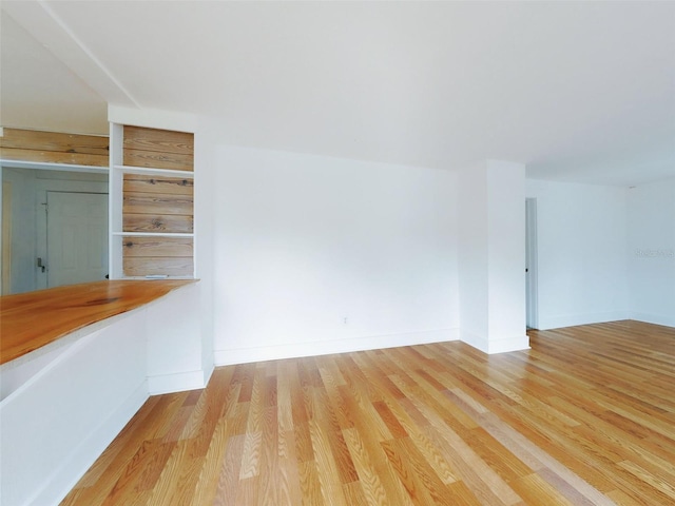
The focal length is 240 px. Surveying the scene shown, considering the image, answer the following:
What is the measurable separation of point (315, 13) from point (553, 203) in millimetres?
4455

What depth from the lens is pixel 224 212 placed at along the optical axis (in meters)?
2.62

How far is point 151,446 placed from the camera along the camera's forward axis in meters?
1.52

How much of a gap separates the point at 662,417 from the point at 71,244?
564cm

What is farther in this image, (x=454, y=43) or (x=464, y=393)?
(x=464, y=393)

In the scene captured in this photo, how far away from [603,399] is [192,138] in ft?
13.4

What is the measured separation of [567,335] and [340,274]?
345 cm

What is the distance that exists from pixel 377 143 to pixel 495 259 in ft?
6.47

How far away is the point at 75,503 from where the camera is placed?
116 centimetres

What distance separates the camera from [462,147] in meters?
2.59

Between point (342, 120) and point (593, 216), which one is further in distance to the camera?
point (593, 216)

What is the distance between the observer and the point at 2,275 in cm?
245

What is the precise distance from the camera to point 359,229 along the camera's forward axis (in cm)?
302

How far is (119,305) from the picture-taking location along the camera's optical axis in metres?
0.97

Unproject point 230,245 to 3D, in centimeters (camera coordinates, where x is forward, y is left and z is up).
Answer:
(265, 117, 9)

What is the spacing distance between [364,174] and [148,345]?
281 cm

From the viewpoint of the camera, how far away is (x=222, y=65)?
146 cm

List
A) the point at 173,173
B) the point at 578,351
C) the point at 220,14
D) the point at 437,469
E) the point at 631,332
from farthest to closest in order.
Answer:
the point at 631,332
the point at 578,351
the point at 173,173
the point at 437,469
the point at 220,14

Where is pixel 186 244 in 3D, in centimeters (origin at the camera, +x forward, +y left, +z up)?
(213, 133, 8)

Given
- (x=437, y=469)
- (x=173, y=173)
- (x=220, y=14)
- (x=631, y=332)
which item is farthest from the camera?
(x=631, y=332)

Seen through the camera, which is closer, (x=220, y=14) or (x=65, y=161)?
(x=220, y=14)

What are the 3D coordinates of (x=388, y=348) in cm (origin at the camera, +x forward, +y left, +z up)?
(306, -65, -121)

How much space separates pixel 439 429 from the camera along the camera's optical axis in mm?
1644
